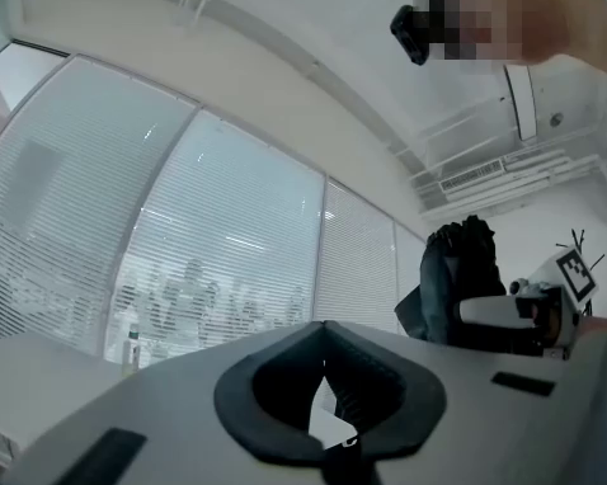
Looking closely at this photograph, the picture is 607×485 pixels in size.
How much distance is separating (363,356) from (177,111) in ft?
4.826

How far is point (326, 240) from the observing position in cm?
142.6

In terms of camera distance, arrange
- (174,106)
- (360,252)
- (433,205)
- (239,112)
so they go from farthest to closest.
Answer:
1. (433,205)
2. (360,252)
3. (239,112)
4. (174,106)

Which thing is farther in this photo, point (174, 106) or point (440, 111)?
point (440, 111)

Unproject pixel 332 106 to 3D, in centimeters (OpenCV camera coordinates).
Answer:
(31.2, -165.3, 199.4)

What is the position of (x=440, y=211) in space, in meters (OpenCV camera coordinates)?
(2.178, -0.497, 2.597)

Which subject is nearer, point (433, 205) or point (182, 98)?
point (182, 98)

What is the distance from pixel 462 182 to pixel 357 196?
1989 millimetres

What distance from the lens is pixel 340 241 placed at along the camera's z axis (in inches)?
59.43

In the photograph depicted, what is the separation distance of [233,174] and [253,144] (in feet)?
1.022

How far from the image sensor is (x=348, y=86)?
1.911 metres

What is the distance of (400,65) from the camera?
149.9 centimetres

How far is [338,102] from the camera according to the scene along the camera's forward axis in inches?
83.23

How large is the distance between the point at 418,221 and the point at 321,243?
2.068 metres

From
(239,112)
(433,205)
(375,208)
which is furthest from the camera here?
(433,205)

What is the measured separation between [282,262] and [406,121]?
8.180 ft

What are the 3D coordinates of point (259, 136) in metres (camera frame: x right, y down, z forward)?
(-0.333, -0.771, 1.289)

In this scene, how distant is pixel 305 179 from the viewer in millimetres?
1451

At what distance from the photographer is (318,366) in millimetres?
97

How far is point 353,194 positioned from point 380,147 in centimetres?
131.1

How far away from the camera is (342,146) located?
6.150ft

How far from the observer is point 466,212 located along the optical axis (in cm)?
240.6

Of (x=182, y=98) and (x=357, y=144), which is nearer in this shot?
(x=182, y=98)
